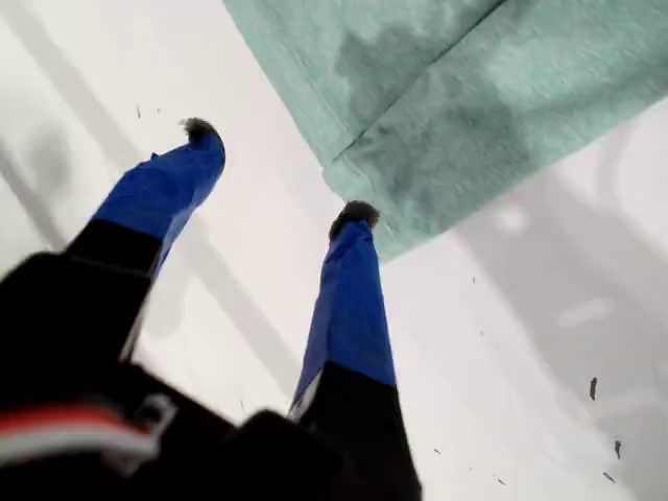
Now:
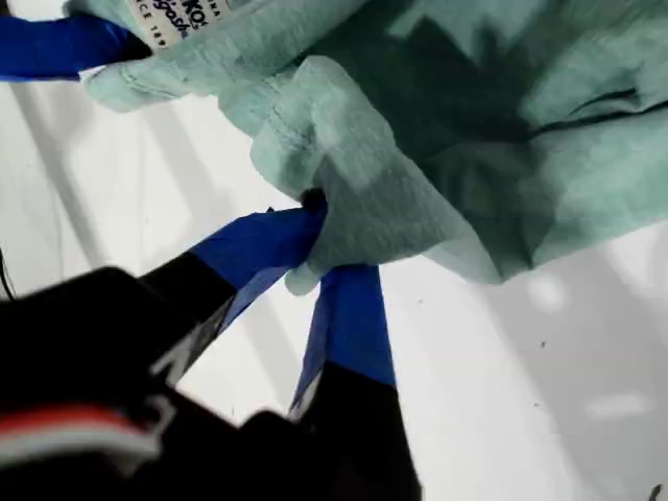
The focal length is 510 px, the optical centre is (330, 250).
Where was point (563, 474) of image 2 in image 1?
[516, 377]
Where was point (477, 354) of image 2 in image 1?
[421, 286]
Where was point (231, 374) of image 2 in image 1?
[228, 365]
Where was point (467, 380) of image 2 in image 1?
[419, 313]
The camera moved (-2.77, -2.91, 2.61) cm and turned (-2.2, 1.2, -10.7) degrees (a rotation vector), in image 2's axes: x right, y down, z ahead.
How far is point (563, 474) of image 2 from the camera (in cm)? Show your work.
In image 1: (516, 377)
Lens distortion: small
With the camera's turn undone = (516, 377) rotated by (2.2, -1.2, 10.7) degrees = (478, 386)
Shift in y = 386 − 474 = -88 px
Pixels from centre = 386 − 250 = 136 px
Depth = (focal length × move down − pixels from centre × move ahead) / shift = (510 × (-2.91) − 136 × 2.61) / (-88) = (-1484.1 − 354.96) / (-88) = -1839.06 / (-88) = 20.9 cm
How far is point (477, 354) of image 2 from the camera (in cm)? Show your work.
In image 1: (421, 286)
Lens distortion: small
With the camera's turn undone = (421, 286) rotated by (2.2, -1.2, 10.7) degrees = (403, 282)
Shift in x = 403 − 477 = -74 px
Pixels from centre = 403 − 330 = 73 px
Depth = (focal length × move right − pixels from centre × move ahead) / shift = (510 × (-2.77) − 73 × 2.61) / (-74) = (-1412.7 − 190.53) / (-74) = -1603.23 / (-74) = 21.7 cm
